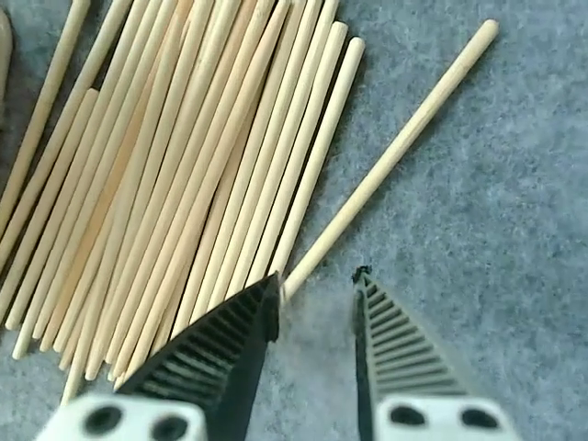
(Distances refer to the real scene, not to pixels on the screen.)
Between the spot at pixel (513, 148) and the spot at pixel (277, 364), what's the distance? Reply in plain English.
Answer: approx 12.5 cm
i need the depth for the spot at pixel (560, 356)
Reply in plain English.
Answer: The depth is 15.2 cm.
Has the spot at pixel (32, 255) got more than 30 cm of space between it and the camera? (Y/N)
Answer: N.
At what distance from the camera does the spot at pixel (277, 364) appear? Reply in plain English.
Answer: Somewhere near 17.8 cm.
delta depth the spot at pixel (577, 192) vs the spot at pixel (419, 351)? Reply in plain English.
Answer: 4.9 cm more distance.
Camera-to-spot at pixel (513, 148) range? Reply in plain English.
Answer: Its depth is about 14.5 cm.
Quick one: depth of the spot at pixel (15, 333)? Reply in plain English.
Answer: 21.0 cm from the camera.
